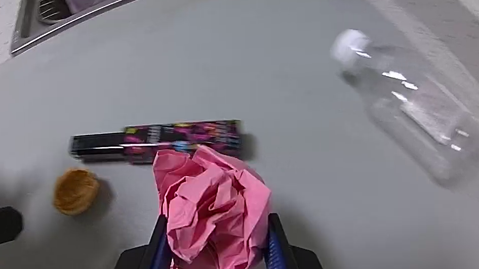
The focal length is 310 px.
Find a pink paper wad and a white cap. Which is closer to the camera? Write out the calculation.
Pink paper wad: pixel (214, 202), depth ≈ 11.3 cm
White cap: pixel (352, 42), depth ≈ 20.3 cm
Depths: 11.3 < 20.3
Answer: pink paper wad
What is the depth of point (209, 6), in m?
0.307
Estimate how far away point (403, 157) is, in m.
0.202
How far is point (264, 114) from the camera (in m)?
0.233
